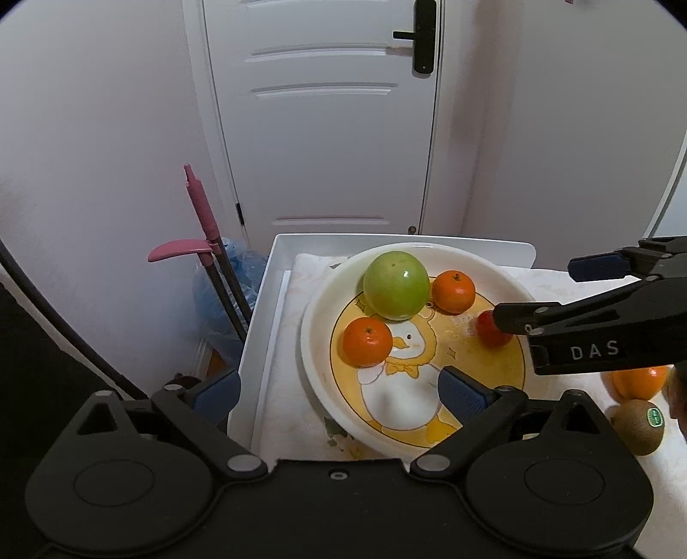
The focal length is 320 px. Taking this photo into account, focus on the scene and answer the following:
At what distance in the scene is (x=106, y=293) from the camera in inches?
23.15

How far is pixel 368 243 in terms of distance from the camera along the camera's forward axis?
11.87 inches

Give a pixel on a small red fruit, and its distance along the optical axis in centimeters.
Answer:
(487, 331), 23.8 centimeters

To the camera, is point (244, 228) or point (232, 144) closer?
point (232, 144)

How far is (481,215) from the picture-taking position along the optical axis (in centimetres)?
109.6

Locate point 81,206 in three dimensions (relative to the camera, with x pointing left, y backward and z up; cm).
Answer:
(52.7, -47.9, 18.9)

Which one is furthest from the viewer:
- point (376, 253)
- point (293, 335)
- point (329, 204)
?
point (329, 204)

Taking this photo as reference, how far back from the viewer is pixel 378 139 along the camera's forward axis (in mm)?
1036

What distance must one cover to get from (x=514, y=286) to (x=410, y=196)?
1.043 meters

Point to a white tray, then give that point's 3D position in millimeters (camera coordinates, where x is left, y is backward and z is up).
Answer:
(266,301), at (58, -255, -2)

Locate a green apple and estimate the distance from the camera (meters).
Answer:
[396, 285], 0.238 meters

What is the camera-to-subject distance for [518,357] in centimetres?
23.8

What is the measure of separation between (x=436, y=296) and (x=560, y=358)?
6.35 inches

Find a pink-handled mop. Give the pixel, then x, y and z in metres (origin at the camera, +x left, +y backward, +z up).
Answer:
(202,215), at (0.181, -0.387, 0.110)

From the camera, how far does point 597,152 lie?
1.394 ft

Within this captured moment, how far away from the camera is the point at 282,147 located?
3.504 feet

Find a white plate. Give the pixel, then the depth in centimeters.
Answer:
(313, 344), 22.6 centimeters

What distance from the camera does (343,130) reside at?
1016 mm

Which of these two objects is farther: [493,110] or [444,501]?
[493,110]

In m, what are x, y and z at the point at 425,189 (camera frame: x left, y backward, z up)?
(-0.340, -1.184, 0.431)

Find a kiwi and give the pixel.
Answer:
(637,426)

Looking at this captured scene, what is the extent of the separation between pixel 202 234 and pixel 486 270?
1048mm

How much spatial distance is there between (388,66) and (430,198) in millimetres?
555
